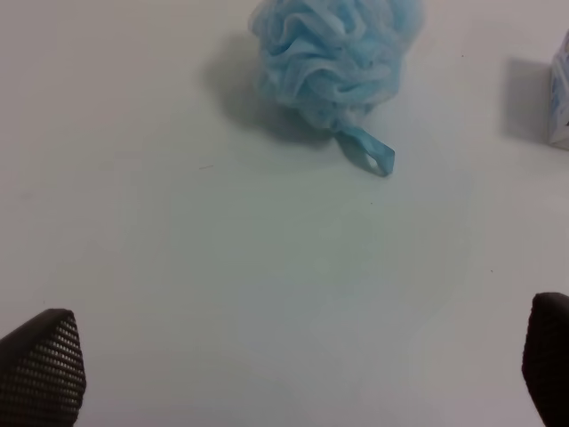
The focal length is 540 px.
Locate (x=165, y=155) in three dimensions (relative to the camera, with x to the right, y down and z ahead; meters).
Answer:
(-0.103, -0.051, 0.462)

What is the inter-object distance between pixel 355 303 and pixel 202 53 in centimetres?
29.4

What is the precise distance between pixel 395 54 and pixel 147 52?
9.76 inches

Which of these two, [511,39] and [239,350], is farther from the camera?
[511,39]

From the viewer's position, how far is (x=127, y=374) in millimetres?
359

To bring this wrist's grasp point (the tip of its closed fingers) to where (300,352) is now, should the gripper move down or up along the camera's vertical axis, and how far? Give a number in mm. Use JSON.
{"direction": "down", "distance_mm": 66}

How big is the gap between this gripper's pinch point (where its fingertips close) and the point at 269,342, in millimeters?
260

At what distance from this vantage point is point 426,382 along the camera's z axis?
359 mm

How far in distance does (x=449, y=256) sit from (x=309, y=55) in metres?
0.18

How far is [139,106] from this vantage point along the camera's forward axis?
49.3 cm

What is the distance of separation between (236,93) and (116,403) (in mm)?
286

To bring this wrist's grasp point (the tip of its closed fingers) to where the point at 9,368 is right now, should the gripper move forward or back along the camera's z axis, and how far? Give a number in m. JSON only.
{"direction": "back", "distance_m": 0.028}

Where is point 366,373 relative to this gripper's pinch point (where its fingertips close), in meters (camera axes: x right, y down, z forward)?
(0.049, 0.077, 0.242)

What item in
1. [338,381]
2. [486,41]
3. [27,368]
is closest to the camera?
[27,368]

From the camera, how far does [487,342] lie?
1.228 ft

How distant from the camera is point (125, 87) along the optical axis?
505 mm

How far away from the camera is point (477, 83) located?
51.5 centimetres

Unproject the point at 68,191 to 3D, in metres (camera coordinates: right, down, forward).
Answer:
(-0.176, -0.018, 0.439)

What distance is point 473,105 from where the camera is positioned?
0.50 meters

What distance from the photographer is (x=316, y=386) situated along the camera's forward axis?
356 millimetres

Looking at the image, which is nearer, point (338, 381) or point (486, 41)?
point (338, 381)

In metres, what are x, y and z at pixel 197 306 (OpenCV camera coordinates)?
(-0.064, 0.065, 0.386)

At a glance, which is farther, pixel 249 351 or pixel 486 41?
pixel 486 41

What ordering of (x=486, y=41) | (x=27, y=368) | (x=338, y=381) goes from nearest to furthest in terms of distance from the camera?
(x=27, y=368) → (x=338, y=381) → (x=486, y=41)

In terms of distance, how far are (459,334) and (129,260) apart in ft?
0.80

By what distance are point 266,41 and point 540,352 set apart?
372mm

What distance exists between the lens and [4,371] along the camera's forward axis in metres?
0.09
